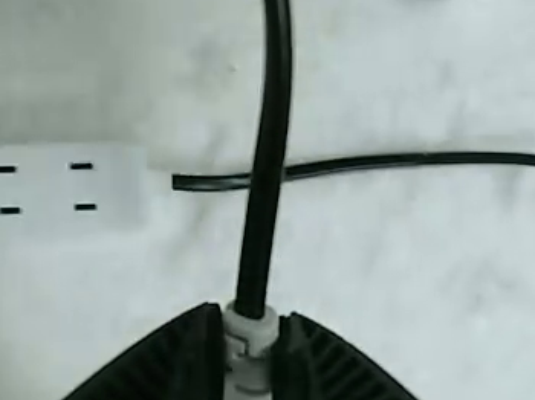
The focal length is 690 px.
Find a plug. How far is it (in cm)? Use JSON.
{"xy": [43, 190], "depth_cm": 21.1}
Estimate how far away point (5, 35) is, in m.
0.206
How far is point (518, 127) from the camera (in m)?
0.227
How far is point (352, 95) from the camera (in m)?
0.220
